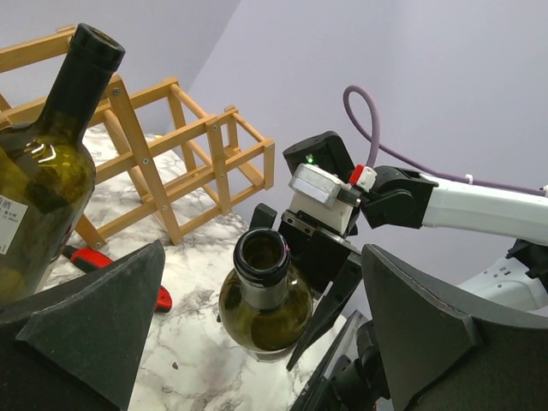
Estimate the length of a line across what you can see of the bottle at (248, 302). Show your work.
True size ≈ 6.6 cm
Edges: (220, 316), (299, 277)
Size in the image = √((299 - 220)² + (316 - 277)²) = 88 px
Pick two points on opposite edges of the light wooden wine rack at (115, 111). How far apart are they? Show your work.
True size ≈ 24.9 cm
Edges: (171, 241), (182, 90)
Size in the image = √((182 - 171)² + (241 - 90)²) = 151 px
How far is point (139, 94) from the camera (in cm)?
48.1
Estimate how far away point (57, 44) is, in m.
0.30
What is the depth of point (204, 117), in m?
0.46
